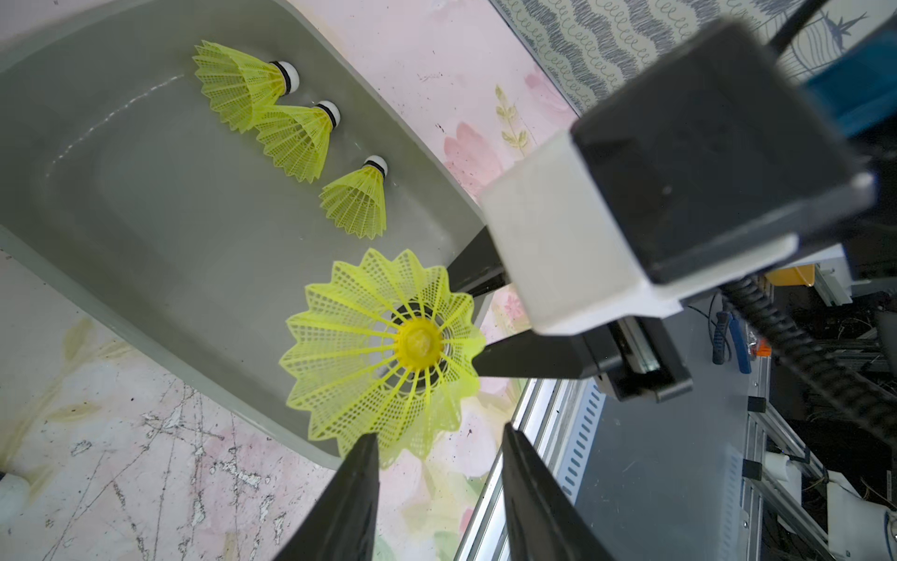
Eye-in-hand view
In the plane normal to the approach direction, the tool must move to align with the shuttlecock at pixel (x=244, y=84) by 16.5cm left and 10.1cm up.
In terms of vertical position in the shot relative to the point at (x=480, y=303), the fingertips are further down.
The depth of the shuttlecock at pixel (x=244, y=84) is 26.4cm.
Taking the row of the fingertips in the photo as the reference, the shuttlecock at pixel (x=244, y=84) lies above it.
